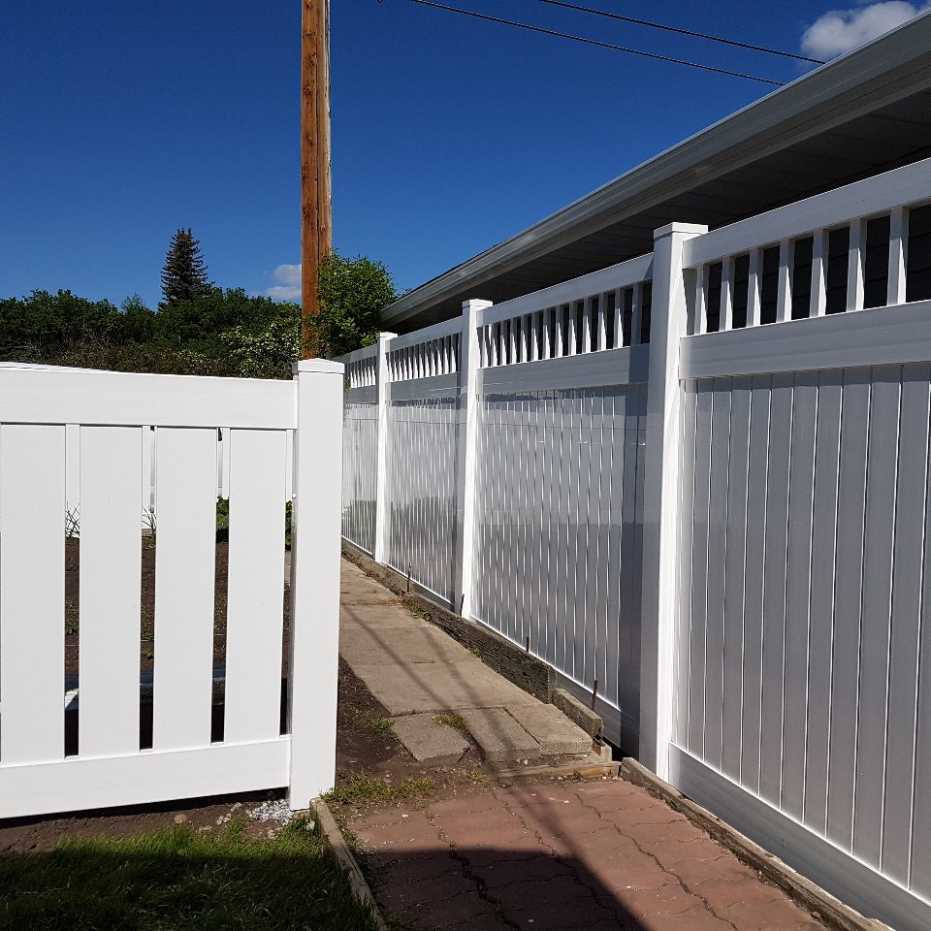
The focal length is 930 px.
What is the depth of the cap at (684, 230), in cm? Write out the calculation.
Endpoints: (653, 233), (708, 227)
Real size ≈ 18.9 cm
Size in pixels = √((708 - 653)² + (233 - 227)²) = 55 px
Distance = focal length · real size / size in pixels = 930 · 18.9 / 55 = 319.6 cm
